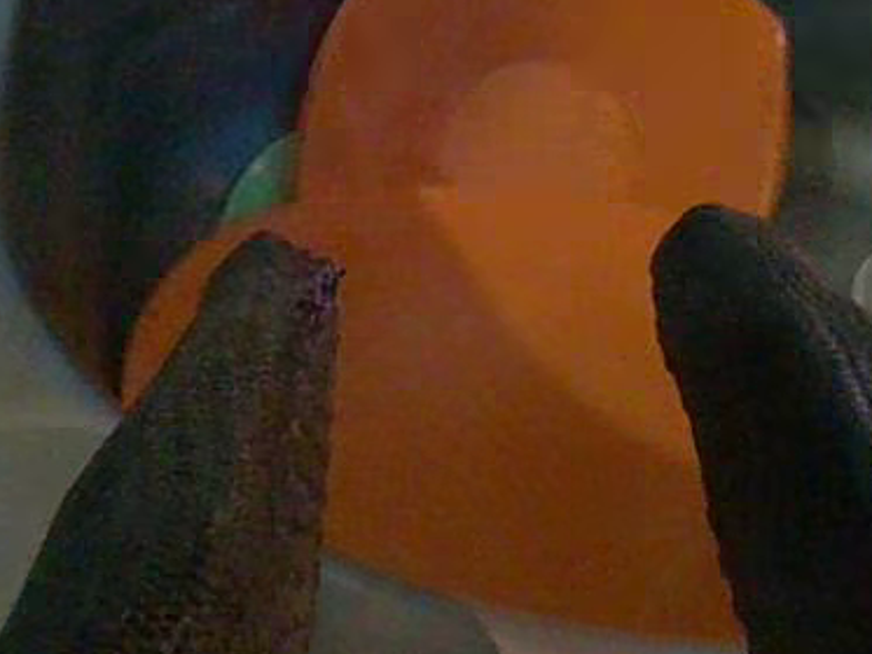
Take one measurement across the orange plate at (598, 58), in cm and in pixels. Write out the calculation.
Actual span ≈ 17.7 cm
Edges: (324, 43), (784, 69)
Span in pixels = √((784 - 324)² + (69 - 43)²) = 461 px
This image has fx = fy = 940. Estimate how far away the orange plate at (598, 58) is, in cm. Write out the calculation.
Distance from the camera = focal length · actual span / span in pixels = 940 · 17.7 / 461 = 36.1 cm
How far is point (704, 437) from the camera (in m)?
0.089
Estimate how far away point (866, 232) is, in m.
0.450
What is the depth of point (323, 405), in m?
0.083
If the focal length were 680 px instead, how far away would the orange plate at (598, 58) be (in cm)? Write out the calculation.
Distance from the camera = focal length · actual span / span in pixels = 680 · 17.7 / 461 = 26.1 cm
